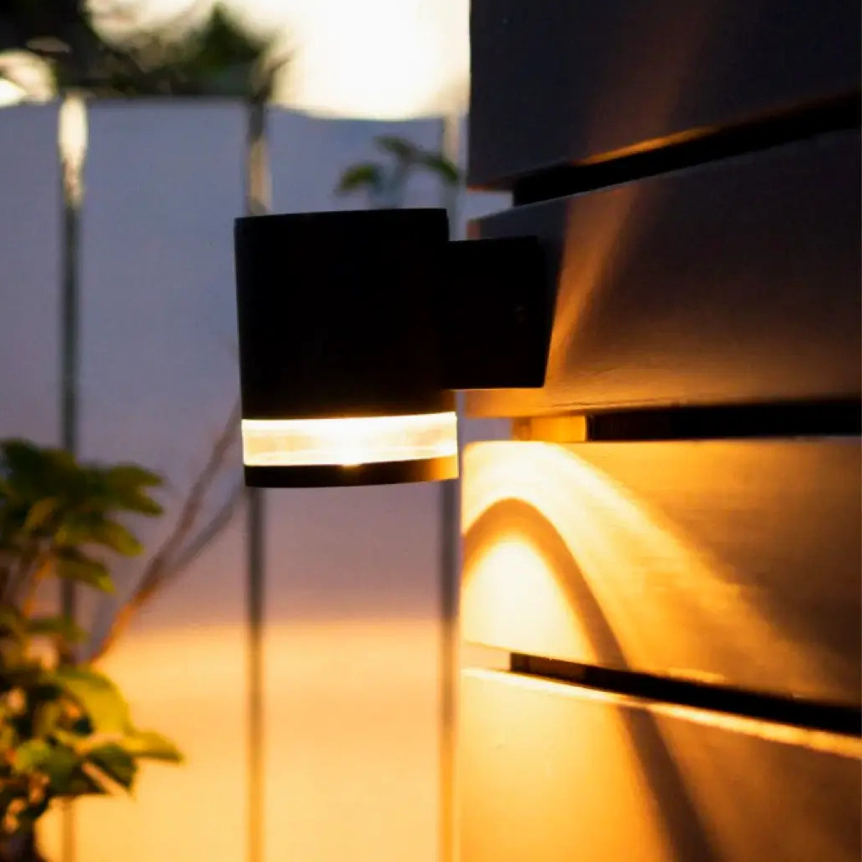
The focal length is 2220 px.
**Length of the glowing light strip (longest side)?
A) 4.1in
B) 7.6in**
A

**What is the direct line distance between the glowing light strip at (351,440) and the black wall lamp at (375,341)?
A) 0.6in
B) 1.9in
C) 1.1in**
B

**Where along the depth axis is the glowing light strip, counting from the camera?
A) 67.6in
B) 42.7in**
B

